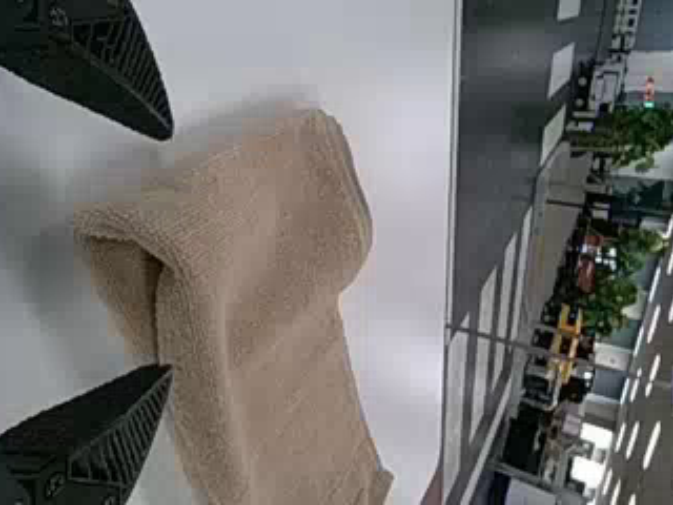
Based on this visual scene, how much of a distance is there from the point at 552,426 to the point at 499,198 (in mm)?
5822

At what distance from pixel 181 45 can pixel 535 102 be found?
589.4cm

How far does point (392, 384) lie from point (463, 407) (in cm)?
469.6

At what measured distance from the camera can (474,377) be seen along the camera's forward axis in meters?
4.96

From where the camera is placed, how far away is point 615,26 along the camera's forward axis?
39.269 feet

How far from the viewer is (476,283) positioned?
441.2 centimetres

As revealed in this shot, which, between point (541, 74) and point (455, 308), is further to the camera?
point (541, 74)

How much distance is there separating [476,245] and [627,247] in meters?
10.00

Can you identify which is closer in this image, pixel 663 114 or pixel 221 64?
pixel 221 64

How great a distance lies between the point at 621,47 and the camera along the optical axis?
11936mm

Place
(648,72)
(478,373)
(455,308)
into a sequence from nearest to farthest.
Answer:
(455,308) → (478,373) → (648,72)

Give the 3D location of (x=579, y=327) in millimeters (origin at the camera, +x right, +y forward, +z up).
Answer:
(4808, 8812, -1476)

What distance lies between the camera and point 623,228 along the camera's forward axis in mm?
12178

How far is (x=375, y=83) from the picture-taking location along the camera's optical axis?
1.287 feet

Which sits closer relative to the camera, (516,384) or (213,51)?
(213,51)

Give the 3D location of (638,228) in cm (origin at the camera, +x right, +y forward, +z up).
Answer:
(820.6, 1201.4, 66.0)

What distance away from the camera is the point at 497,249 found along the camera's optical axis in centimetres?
490.6

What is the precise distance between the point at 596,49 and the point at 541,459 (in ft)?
26.96

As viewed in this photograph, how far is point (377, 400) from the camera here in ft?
1.76

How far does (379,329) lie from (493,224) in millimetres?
4415

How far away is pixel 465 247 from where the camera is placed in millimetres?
3950

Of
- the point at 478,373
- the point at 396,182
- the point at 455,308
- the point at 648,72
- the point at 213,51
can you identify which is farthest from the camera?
the point at 648,72

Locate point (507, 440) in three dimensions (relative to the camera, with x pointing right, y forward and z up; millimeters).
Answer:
(3107, 8118, -3409)
